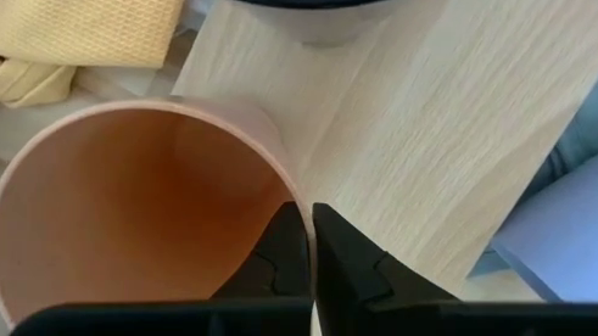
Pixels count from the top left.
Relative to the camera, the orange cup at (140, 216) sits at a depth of 151 millimeters.
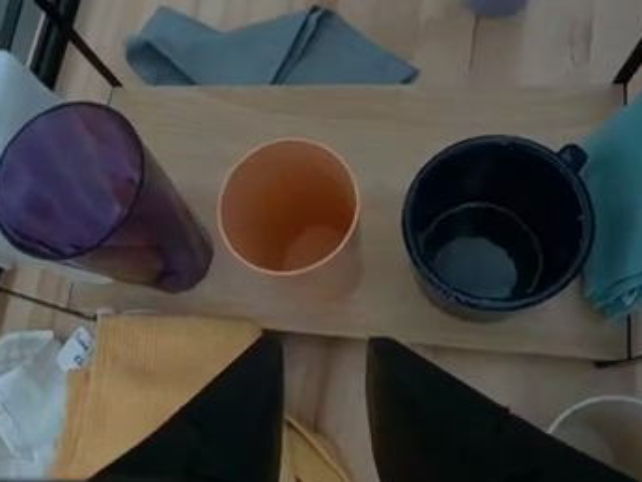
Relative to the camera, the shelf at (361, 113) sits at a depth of 473 millimeters.
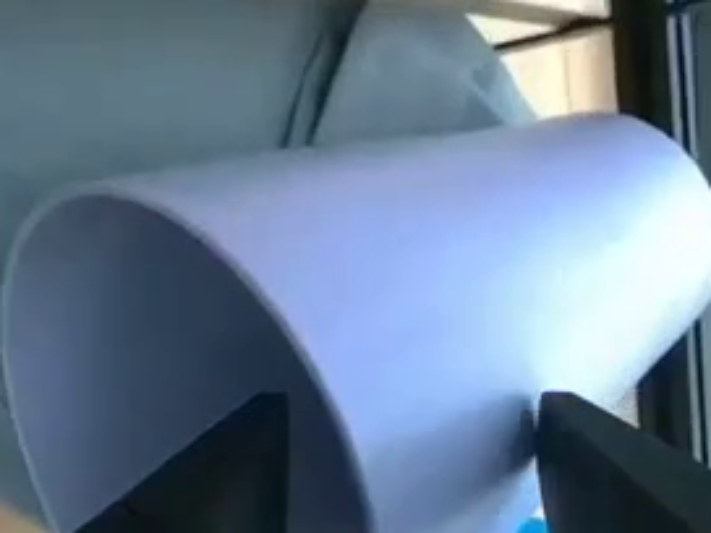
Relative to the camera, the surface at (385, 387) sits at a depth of 93 millimeters.
